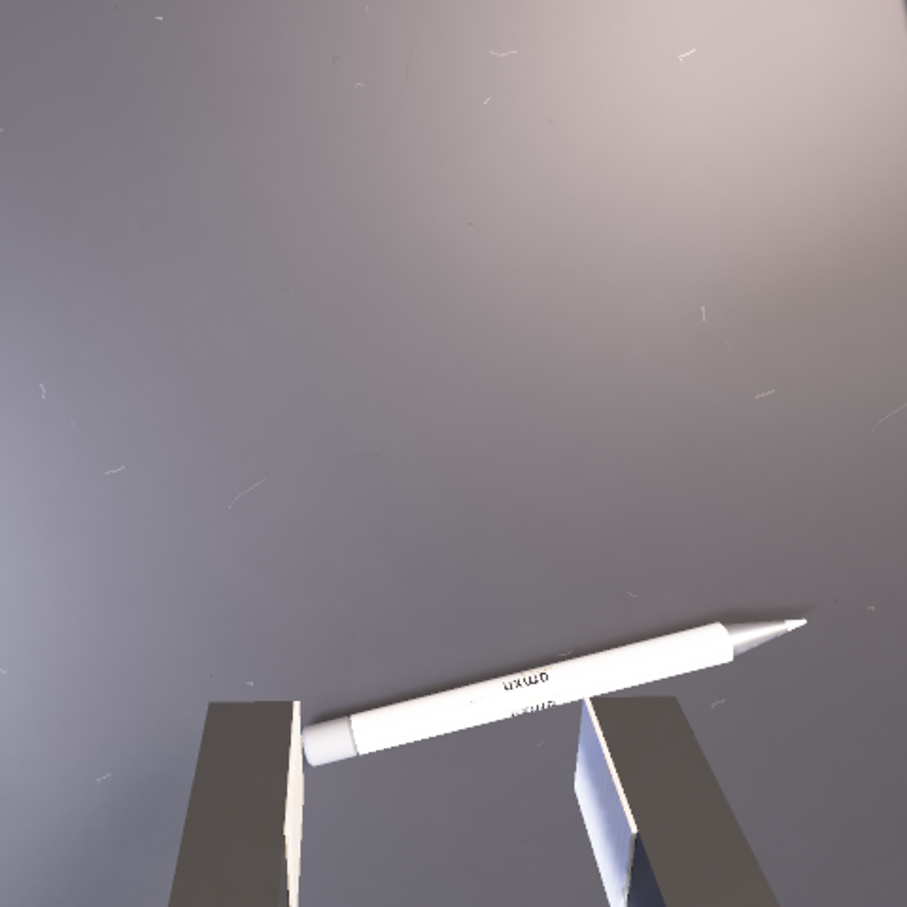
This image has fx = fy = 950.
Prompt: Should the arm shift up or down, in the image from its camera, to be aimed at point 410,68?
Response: I'd say up.

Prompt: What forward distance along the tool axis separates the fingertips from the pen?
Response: Roughly 97 mm.

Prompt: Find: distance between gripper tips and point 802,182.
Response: Around 175 mm to point 802,182.

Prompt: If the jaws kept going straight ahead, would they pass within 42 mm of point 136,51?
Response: no

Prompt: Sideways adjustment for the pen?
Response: Estimate: 35 mm right.

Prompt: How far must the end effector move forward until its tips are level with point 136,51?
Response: It's 139 mm.

